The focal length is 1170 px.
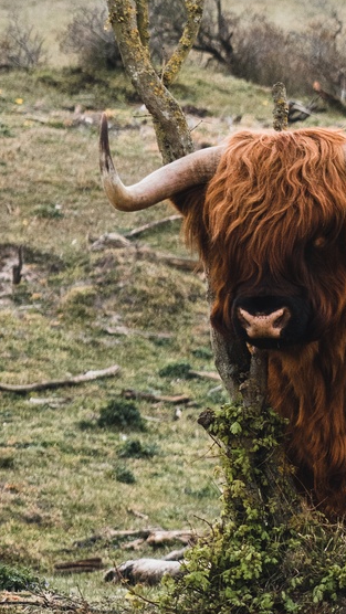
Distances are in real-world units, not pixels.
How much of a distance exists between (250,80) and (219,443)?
21.6m

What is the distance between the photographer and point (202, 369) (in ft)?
40.2

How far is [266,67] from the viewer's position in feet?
87.3

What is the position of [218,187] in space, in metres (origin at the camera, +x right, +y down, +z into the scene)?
(0.21, -0.56, 5.42)

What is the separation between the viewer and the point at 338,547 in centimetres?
548

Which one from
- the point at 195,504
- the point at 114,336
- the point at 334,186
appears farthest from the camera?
the point at 114,336

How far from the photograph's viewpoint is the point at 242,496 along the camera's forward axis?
5.70 m

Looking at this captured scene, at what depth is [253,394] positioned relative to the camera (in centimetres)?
577

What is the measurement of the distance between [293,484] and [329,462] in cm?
26

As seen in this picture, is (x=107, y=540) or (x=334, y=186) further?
(x=107, y=540)

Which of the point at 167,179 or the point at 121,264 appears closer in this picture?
the point at 167,179

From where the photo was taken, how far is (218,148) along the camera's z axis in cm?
563

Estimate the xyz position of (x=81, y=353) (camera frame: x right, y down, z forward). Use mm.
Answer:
(-953, 486, 12110)

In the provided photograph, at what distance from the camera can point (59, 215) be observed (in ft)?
50.9

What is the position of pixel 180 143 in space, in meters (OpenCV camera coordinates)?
(0.04, -0.93, 6.60)

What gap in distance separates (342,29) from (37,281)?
22239mm

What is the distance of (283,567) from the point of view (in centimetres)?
546

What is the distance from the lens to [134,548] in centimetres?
778

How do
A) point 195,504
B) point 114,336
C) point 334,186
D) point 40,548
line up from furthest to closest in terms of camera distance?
point 114,336
point 195,504
point 40,548
point 334,186

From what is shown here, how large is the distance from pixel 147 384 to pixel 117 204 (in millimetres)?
6242

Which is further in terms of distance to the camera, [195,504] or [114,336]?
[114,336]

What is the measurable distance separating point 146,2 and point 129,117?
43.9ft

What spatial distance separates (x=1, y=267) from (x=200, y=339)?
8.72 ft
